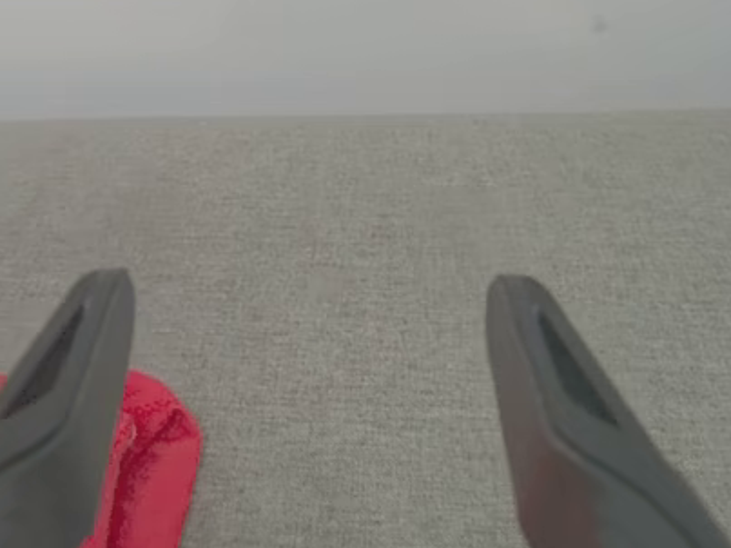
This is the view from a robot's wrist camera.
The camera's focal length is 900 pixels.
Using depth, how far is pixel x=441, y=80 from pixel x=407, y=169, in cm? A rough figure will do. -> 23
Pixel x=423, y=343 is how far from the camera, in cm? A rough figure will do. -> 28
Pick the nearer of pixel x=24, y=187 and pixel x=229, y=545. -> pixel x=229, y=545
Say whether pixel x=9, y=233 is located less than 19 centimetres from the camera that shot this. Yes or no? -> No
What's the depth of pixel x=407, y=169 in this frame, in cm? A rough figure will do. -> 34
Where along the depth axis is pixel x=390, y=527, counting from the camera, in cm? A rough figure will do. -> 23
